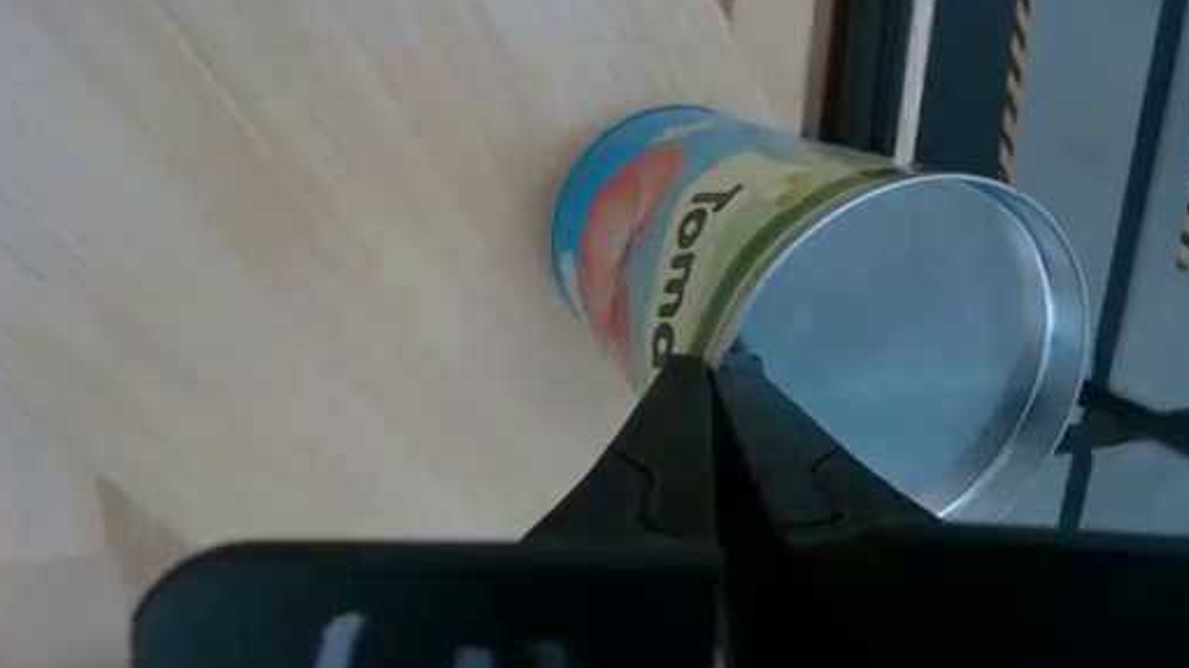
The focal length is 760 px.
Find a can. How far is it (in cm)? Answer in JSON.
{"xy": [890, 278], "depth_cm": 12.5}
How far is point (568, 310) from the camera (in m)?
0.199
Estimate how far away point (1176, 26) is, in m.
1.442
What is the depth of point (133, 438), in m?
0.168
